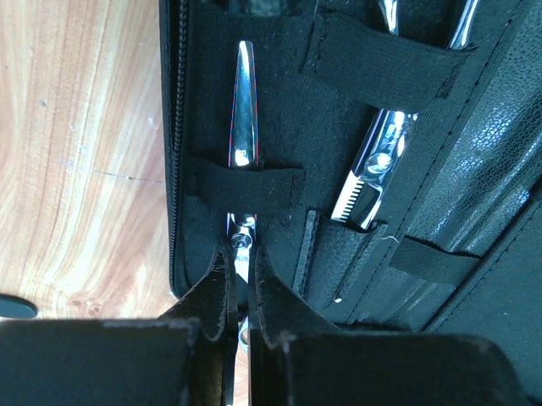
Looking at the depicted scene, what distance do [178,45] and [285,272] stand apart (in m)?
0.10

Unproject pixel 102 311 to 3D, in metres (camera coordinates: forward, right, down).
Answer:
(0.202, -0.096, 0.062)

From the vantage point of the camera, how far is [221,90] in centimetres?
11.1

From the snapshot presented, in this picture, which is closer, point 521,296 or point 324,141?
point 324,141

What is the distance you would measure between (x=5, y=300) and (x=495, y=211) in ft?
0.79

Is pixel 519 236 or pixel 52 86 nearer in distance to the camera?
pixel 52 86

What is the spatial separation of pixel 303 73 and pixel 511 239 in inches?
3.97

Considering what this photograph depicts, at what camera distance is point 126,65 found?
0.11 m

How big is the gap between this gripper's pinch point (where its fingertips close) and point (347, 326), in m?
0.08

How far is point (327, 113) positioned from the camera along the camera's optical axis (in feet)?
0.37

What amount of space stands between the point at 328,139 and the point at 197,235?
68 mm

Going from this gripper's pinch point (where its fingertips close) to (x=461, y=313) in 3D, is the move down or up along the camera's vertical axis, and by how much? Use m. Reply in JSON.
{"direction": "down", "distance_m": 0.032}

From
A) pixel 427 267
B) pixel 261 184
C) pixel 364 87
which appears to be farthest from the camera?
pixel 427 267

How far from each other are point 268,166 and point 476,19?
70 millimetres

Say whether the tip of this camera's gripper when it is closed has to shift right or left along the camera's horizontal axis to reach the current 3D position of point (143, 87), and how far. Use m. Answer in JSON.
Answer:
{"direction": "left", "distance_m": 0.030}

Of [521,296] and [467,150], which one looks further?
[521,296]

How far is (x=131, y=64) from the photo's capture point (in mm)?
110

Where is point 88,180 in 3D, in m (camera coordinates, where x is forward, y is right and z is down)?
(0.140, -0.072, -0.009)

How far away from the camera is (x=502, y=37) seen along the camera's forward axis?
9.7 cm

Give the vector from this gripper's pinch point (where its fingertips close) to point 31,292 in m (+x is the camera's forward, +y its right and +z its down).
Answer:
(0.043, -0.121, 0.030)

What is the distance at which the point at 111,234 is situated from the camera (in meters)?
0.16

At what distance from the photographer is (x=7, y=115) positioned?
0.402ft

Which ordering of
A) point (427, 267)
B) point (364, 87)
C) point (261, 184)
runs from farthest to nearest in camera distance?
point (427, 267)
point (261, 184)
point (364, 87)

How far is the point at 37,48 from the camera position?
108mm

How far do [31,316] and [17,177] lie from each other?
0.11 meters

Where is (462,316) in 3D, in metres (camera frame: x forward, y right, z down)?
(0.173, 0.088, 0.053)

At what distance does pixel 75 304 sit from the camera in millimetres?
198
